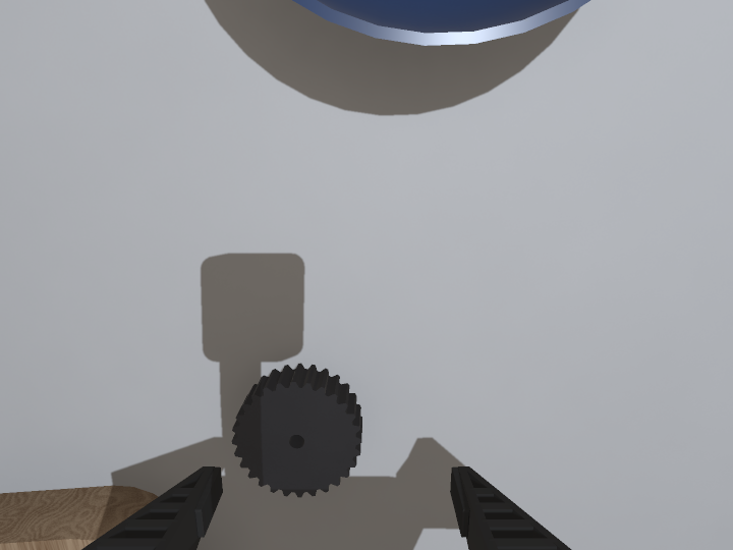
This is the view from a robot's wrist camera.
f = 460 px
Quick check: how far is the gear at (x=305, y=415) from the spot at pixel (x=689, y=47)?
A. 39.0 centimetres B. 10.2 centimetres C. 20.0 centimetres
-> C
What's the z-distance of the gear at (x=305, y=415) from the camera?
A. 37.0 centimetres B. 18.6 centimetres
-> B
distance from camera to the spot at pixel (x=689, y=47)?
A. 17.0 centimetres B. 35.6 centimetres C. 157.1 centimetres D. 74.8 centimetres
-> A
